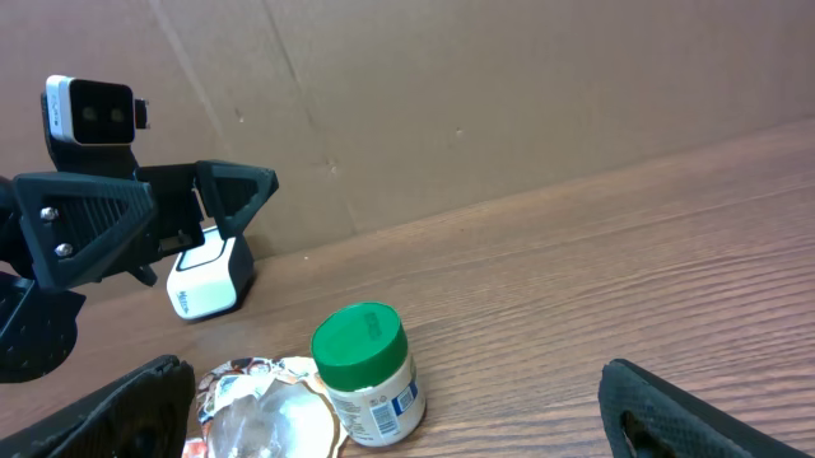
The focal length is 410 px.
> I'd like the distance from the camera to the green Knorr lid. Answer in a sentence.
Measured from the camera, the green Knorr lid is 28.4 centimetres away.
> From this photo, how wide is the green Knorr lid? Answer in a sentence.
A grasp on the green Knorr lid requires a jaw opening of about 6.1 centimetres.
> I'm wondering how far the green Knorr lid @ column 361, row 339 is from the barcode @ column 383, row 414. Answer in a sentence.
Measured point to point, the barcode @ column 383, row 414 and the green Knorr lid @ column 361, row 339 are 5.3 centimetres apart.
